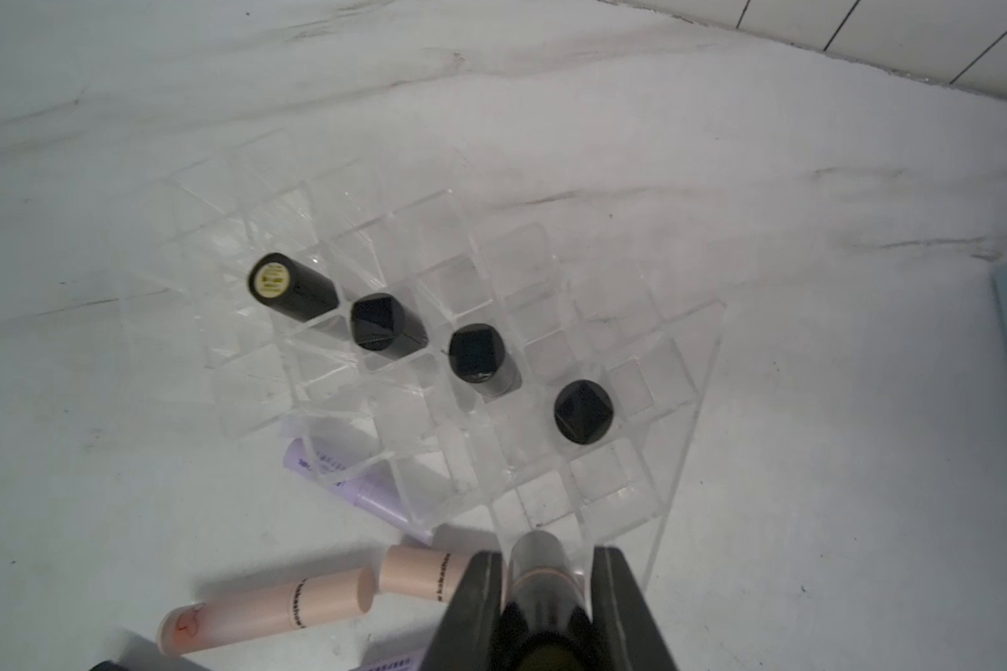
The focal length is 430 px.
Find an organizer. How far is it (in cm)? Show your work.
Position in the image: (479, 460)
Endpoints: (114, 238), (686, 453)
Span in the image = sqrt((686 - 114)^2 + (453 - 238)^2) = 611 px
Actual span: about 34.1 cm
Depth = focal length * actual span / span in the image = 430 * 34.1 / 611 = 24.0 cm
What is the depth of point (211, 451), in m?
0.225
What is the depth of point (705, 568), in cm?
20.5
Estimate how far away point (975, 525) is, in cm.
20.5
